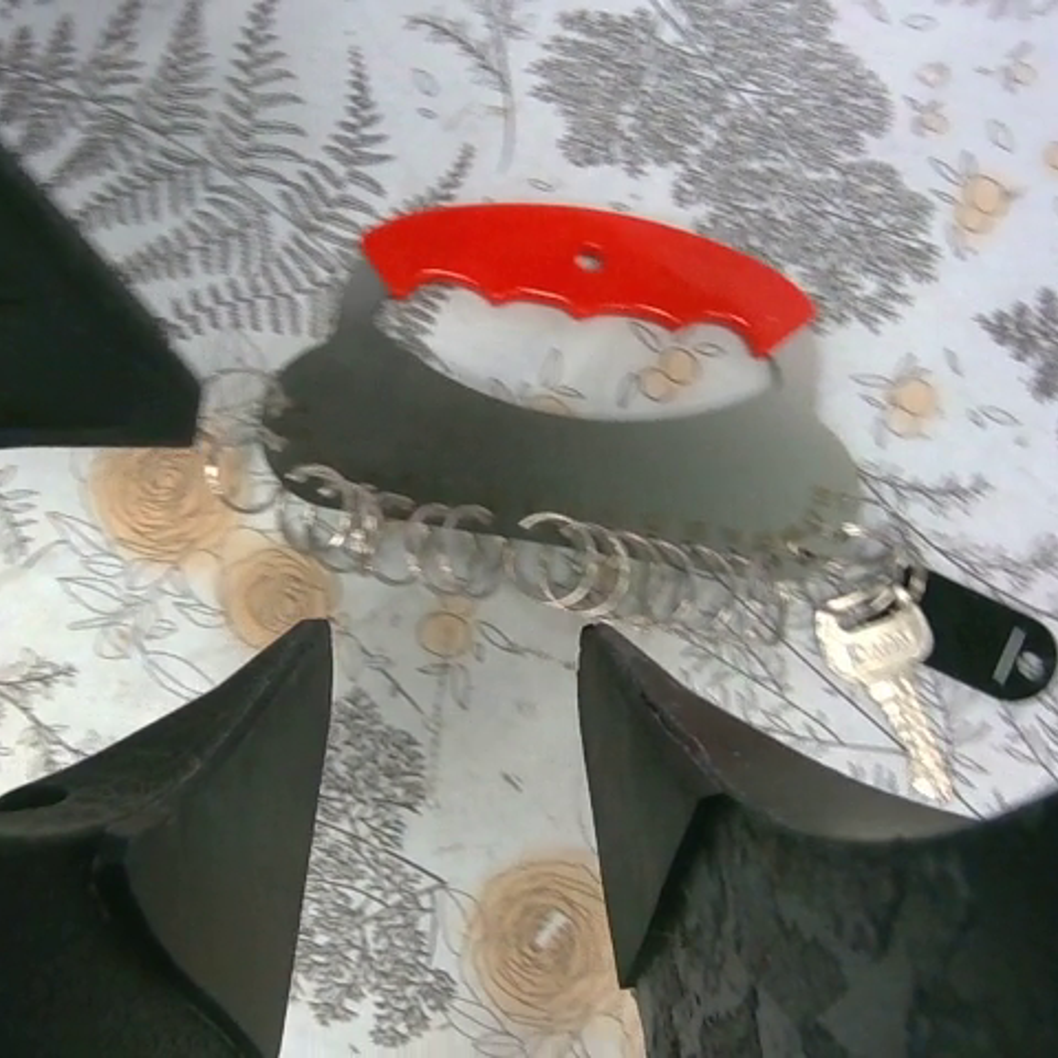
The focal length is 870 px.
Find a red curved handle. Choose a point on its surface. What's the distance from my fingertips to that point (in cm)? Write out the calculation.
Where the fingertips would meet: at (453, 646), depth ≈ 14.9 cm
Red curved handle: at (585, 263), depth ≈ 22.3 cm
Forward = object depth − fingertip depth = 22.3 − 14.9 = 7.4 cm
Right of the fingertips ≈ 3.4 cm
Down from the fingertips ≈ -9.0 cm
Total distance = √(forward² + right² + down²) = √(7.4² + 3.4² + (-9.0)²) = 12.1 cm
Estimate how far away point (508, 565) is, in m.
0.21
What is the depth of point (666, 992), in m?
0.09
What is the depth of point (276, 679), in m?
0.11
